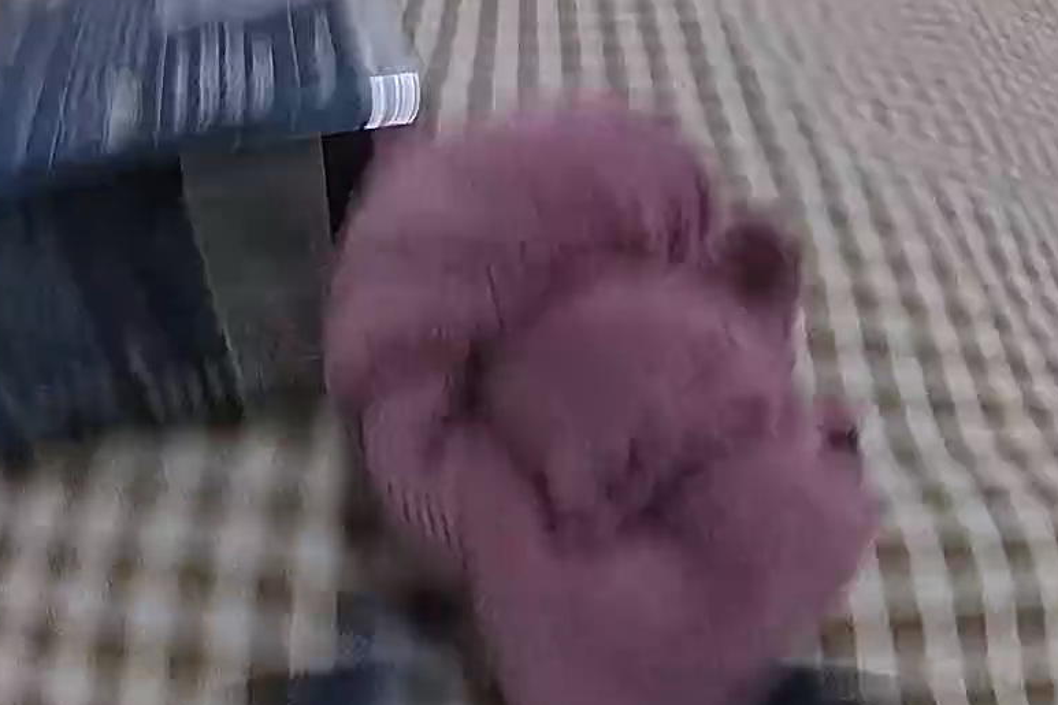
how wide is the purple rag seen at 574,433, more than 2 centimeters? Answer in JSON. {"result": true}
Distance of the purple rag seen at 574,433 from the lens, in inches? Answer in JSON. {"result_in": 3.5}
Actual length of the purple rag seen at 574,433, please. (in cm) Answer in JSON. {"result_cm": 7.5}
